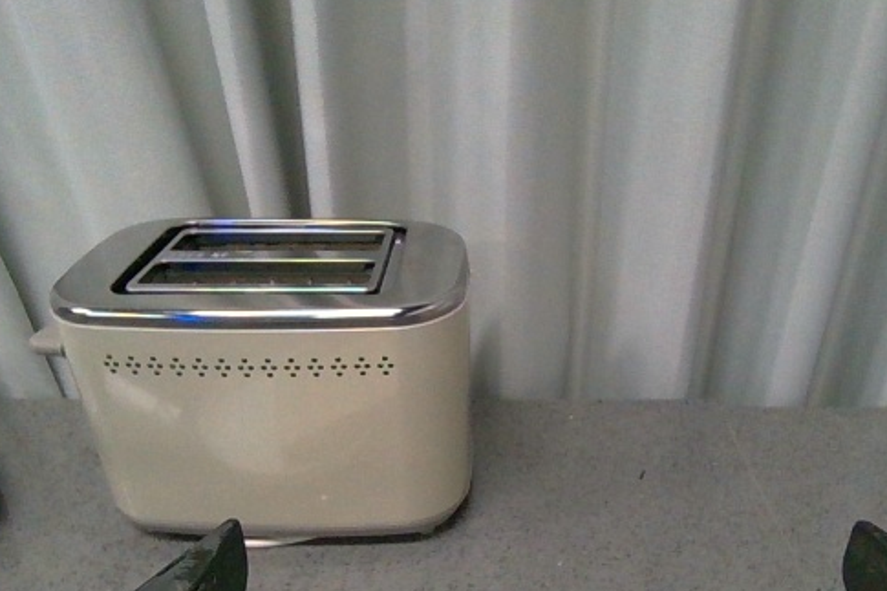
> How far are the pincers' tips from the toaster?
34.6 cm
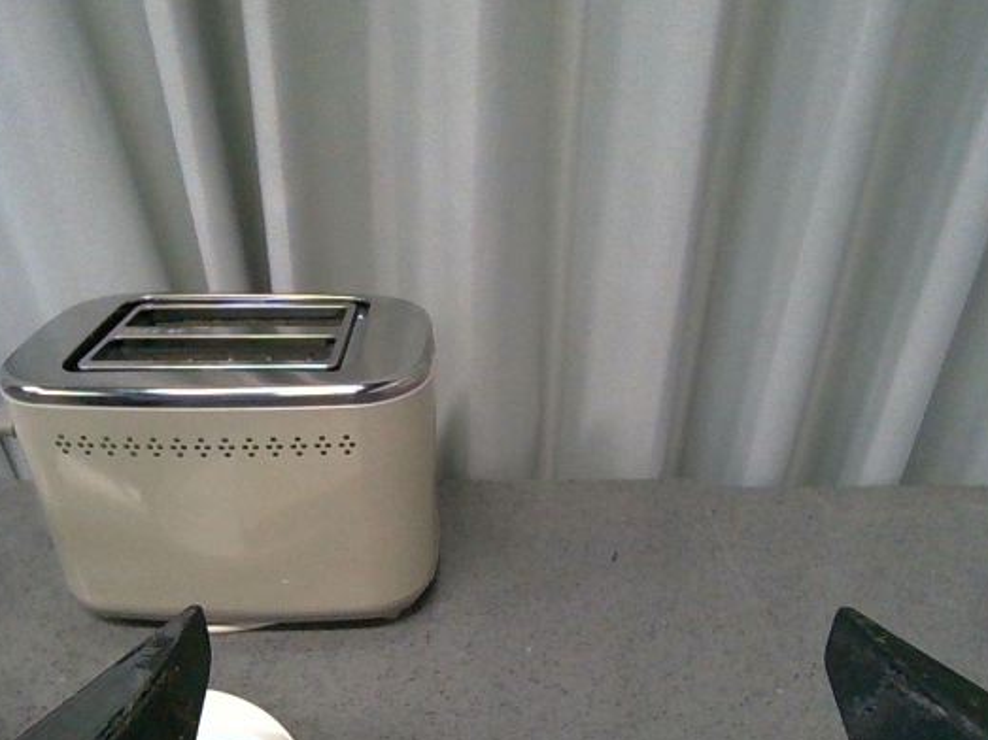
> How far are the pincers' tips from the toaster?
34.5 cm
